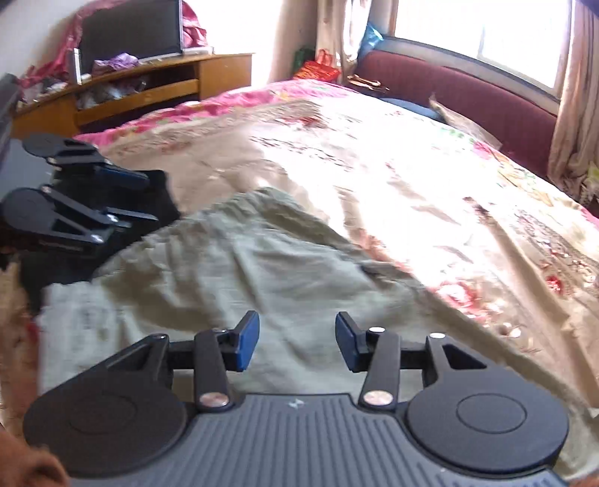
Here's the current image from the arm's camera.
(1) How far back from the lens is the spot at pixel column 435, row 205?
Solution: About 43.6 cm.
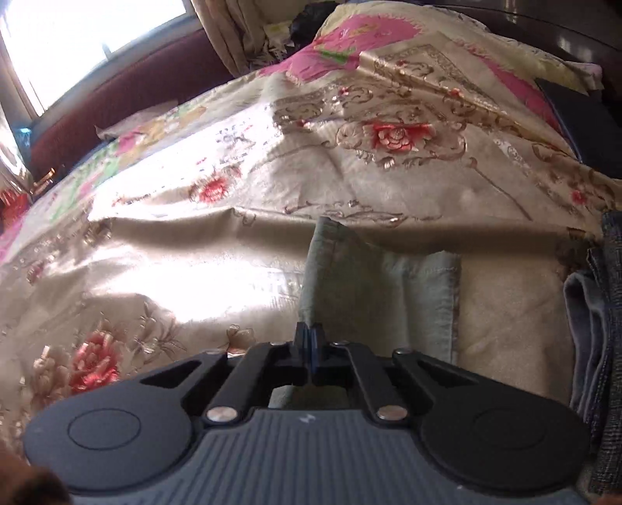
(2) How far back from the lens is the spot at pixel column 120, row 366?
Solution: About 22.7 cm.
